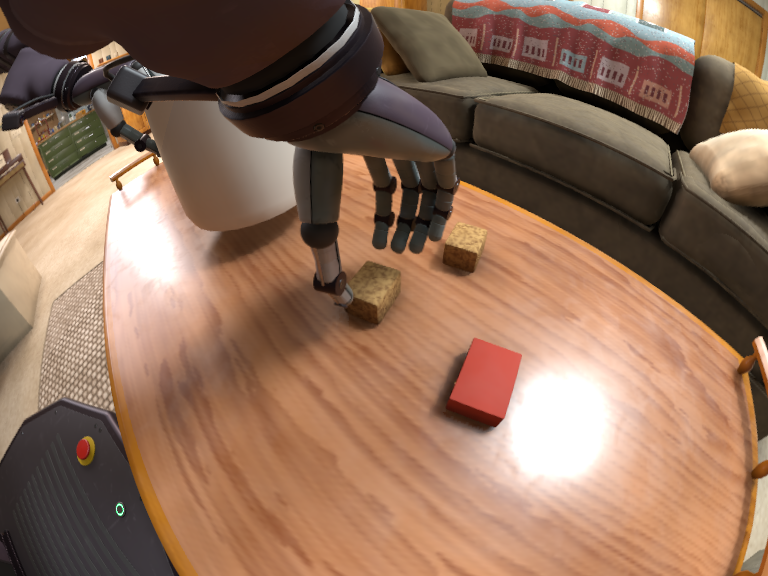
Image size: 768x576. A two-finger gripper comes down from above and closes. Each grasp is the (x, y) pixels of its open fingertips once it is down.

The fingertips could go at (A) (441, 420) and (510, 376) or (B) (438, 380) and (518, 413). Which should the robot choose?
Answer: B

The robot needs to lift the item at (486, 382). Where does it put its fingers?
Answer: [[444, 370], [521, 398]]

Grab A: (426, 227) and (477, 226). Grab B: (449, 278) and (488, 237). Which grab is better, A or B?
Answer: B

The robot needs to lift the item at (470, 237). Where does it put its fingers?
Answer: [[439, 244], [490, 261]]

